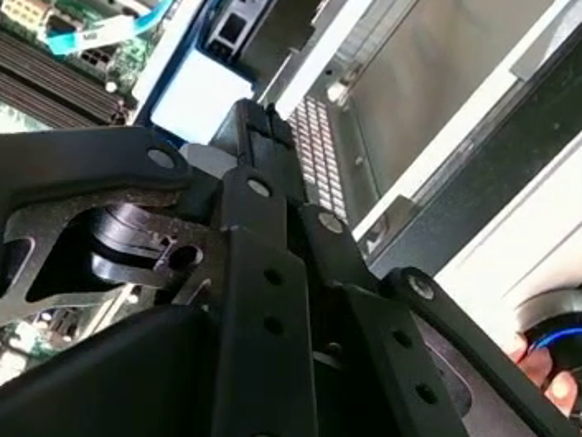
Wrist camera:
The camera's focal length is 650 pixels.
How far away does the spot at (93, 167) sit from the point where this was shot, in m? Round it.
0.10 m
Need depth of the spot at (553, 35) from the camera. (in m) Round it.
0.17 m
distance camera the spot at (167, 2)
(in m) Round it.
0.25 m
